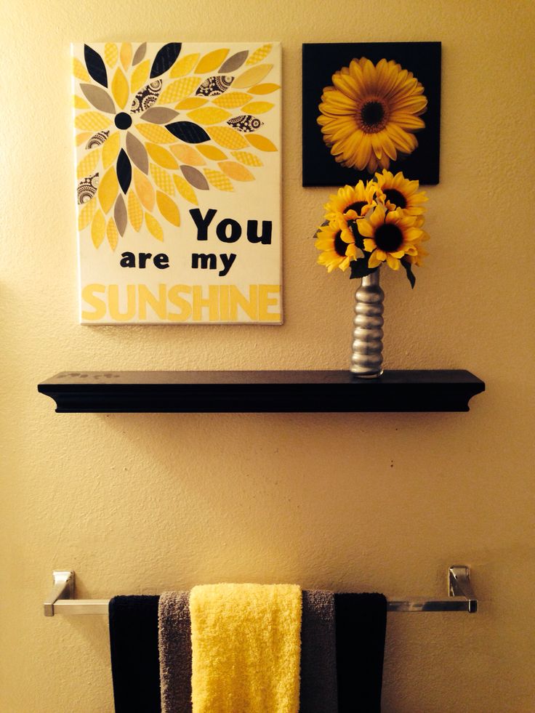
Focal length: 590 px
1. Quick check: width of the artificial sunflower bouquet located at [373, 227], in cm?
15.8 centimetres
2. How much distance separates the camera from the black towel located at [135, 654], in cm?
85.8 centimetres
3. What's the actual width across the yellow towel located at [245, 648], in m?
0.155 metres
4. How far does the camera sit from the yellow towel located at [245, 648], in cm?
83.6 centimetres
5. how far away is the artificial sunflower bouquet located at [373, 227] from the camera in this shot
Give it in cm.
79.5 centimetres
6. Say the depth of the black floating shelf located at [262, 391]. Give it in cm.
82.5 centimetres
